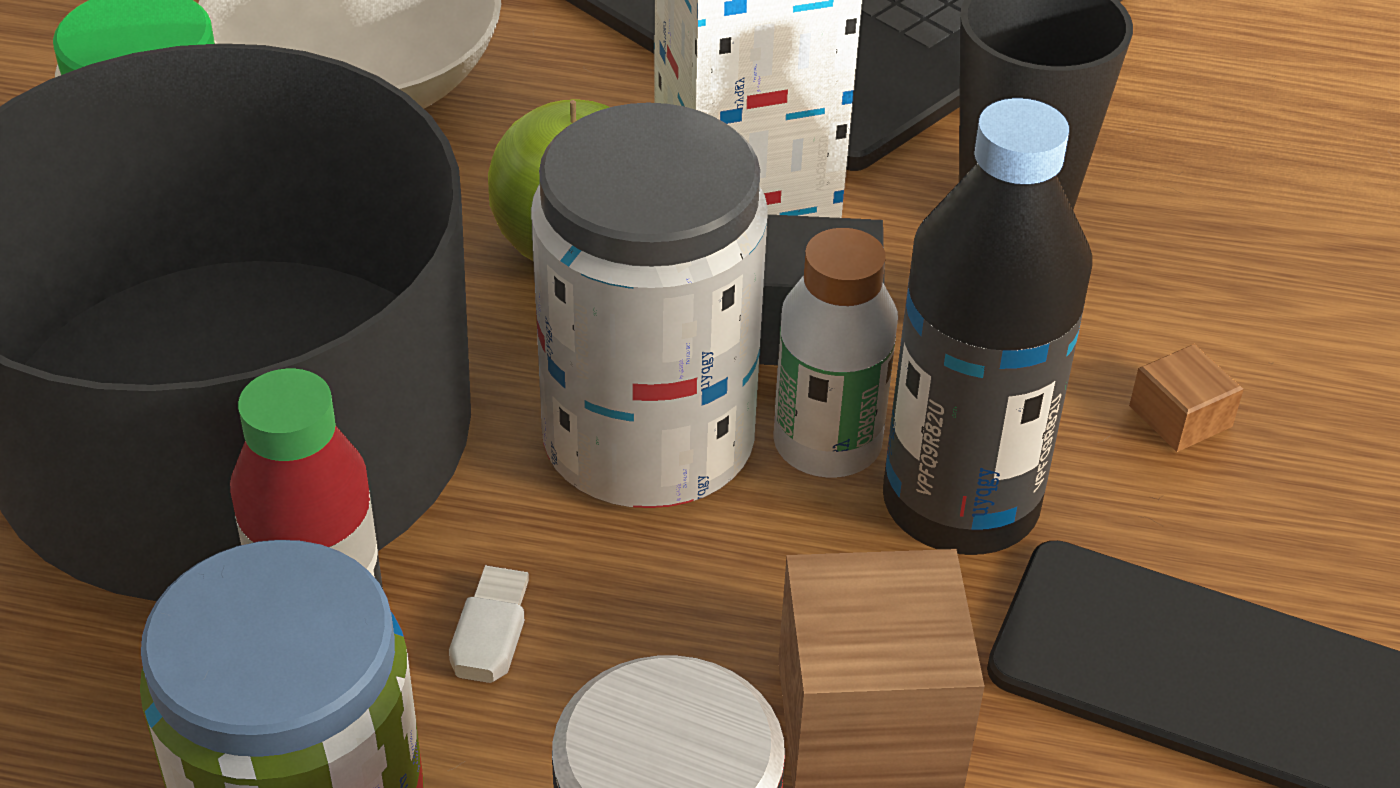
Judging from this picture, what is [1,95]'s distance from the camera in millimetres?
978

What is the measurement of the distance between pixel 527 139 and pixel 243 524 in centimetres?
24.6

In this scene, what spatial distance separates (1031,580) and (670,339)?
16.7 cm

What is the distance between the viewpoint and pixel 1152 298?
89.1 centimetres

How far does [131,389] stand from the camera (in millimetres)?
675

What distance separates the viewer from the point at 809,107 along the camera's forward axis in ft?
2.75

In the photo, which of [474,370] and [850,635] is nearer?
[850,635]

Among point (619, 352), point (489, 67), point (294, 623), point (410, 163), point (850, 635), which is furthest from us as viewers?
point (489, 67)

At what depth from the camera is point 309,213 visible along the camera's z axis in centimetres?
86.8

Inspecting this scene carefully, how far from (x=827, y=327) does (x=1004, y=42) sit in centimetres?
21.0

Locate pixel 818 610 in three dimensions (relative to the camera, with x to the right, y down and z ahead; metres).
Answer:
(0.040, 0.073, 0.685)

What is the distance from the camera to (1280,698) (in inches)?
28.61

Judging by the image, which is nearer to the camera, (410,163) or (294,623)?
(294,623)

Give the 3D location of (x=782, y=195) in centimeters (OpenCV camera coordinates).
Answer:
(3.5, -8.5, 86.8)

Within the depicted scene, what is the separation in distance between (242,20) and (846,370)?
15.48 inches

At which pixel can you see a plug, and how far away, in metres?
[489,626], 0.738 metres

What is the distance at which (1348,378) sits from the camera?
2.814 ft

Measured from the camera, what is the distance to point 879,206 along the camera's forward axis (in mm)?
933
